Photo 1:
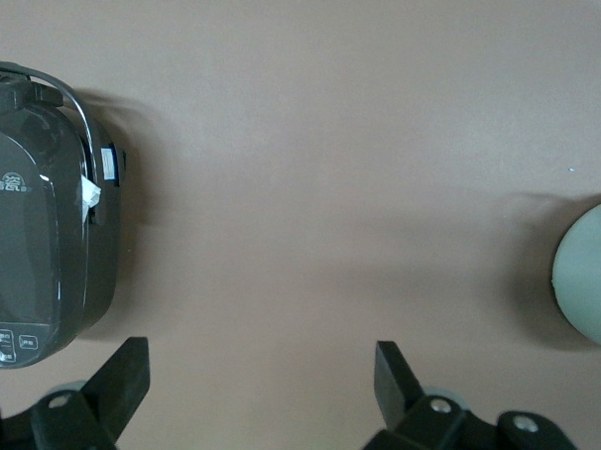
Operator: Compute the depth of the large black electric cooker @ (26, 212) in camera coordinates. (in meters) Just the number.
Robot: 0.44
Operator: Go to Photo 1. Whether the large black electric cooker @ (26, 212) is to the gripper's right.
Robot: nope
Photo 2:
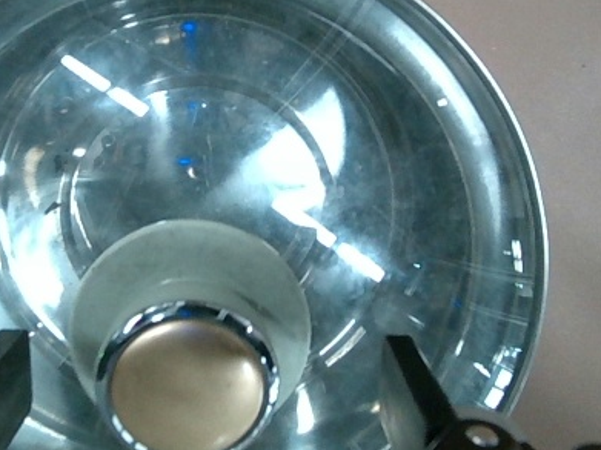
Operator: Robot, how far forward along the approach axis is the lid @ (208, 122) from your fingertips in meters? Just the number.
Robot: 0.03
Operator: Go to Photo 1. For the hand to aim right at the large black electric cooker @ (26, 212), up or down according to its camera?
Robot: up
